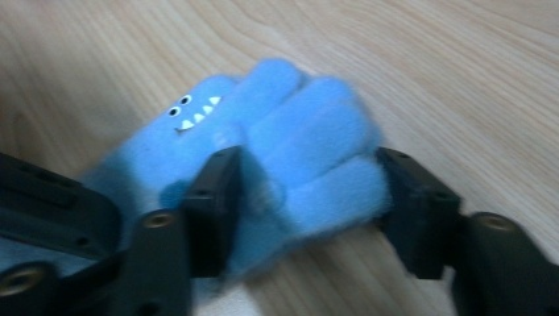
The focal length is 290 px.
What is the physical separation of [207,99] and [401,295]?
95 mm

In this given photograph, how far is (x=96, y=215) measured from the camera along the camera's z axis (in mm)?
80

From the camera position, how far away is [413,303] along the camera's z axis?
95 millimetres

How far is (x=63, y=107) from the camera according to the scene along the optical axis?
14.7 centimetres

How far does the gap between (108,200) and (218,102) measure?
0.155 feet

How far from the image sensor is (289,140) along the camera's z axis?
0.087m

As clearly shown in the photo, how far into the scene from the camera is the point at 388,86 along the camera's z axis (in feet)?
0.406

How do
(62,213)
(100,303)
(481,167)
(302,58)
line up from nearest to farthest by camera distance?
(100,303) < (62,213) < (481,167) < (302,58)

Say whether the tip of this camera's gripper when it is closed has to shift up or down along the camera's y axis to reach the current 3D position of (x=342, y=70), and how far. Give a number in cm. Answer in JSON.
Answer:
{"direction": "up", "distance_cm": 4.6}

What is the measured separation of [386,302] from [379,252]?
0.016m

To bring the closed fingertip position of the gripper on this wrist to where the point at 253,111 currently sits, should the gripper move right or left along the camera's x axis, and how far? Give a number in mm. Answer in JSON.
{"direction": "left", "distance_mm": 18}

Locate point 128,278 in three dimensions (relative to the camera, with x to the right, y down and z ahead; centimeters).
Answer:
(-2.7, 2.1, 5.0)

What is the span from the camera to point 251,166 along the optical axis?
0.088 metres

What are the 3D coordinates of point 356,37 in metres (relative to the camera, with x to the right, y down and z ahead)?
(0.037, -0.057, 0.135)

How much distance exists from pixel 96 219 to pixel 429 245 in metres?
0.088

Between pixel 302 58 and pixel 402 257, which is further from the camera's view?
pixel 302 58

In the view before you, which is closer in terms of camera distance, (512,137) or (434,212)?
(434,212)

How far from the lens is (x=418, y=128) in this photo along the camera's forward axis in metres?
0.115

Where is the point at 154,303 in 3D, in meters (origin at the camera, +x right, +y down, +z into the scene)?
(-0.020, 0.024, 0.046)

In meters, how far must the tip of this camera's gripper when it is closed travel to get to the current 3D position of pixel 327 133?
0.030

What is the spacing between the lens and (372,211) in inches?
3.18

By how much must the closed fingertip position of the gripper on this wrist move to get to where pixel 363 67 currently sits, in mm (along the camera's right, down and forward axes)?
(29, -47, 16)

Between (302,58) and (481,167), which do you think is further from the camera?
(302,58)

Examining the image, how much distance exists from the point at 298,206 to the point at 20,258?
81mm

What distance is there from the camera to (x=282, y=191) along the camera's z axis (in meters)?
0.096

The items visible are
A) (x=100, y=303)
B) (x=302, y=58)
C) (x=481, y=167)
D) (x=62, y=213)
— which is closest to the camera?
(x=100, y=303)

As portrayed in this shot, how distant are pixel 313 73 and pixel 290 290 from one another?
3.62 inches
